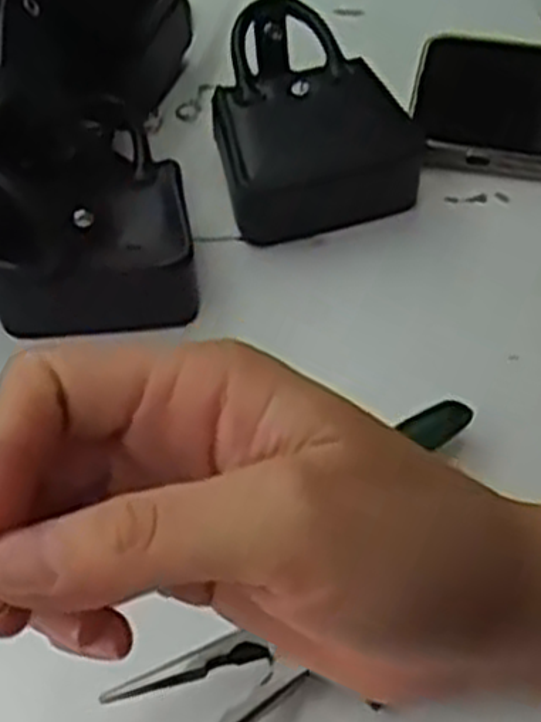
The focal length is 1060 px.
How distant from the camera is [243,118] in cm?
43.4

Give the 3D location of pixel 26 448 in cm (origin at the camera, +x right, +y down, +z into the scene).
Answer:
(-4.7, 1.7, 20.1)

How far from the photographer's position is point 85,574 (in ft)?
0.621

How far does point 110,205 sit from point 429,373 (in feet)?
0.525

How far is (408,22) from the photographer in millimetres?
552

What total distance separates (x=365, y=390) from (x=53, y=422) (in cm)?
27.5

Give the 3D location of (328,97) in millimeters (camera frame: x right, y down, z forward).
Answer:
(23, -107, 442)

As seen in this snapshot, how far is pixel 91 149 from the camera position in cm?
41.5

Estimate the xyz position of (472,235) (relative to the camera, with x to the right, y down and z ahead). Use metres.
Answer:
(0.086, -0.053, 0.459)

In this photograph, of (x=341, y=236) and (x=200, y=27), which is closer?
(x=341, y=236)

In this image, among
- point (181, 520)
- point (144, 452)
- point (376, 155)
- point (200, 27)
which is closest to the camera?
point (181, 520)

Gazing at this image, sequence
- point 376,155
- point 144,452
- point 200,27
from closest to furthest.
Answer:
1. point 144,452
2. point 376,155
3. point 200,27

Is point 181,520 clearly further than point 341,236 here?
No

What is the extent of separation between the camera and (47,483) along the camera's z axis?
8.86 inches

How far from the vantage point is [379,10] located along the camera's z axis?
55.4cm

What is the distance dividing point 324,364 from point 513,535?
0.244 metres

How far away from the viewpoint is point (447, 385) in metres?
0.475

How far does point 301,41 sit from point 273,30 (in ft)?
0.044

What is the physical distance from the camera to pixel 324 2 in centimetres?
55.4

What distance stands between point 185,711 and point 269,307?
0.187 m

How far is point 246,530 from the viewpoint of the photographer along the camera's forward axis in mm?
190

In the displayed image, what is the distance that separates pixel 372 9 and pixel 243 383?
0.389m
